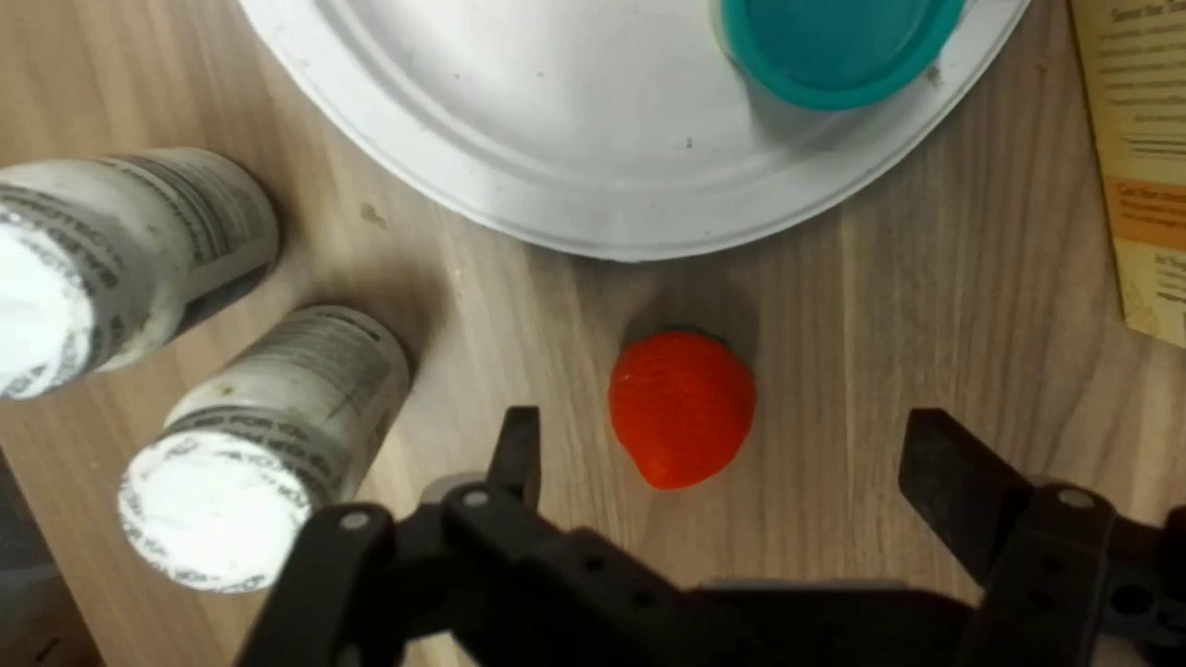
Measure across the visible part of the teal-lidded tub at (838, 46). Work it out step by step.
Real size ≈ 4.3 cm
Opposite edges: (731, 56), (938, 56)
Size in the image = 938 - 731 = 207 px
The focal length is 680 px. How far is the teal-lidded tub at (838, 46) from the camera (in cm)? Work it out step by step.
Depth = focal length · real size / size in the image = 680 · 4.3 / 207 = 14.1 cm
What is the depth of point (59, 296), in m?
0.12
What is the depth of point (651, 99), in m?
0.20
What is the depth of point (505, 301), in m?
0.22
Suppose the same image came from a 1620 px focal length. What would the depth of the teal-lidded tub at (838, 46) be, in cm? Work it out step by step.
Depth = focal length · real size / size in the image = 1620 · 4.3 / 207 = 33.7 cm
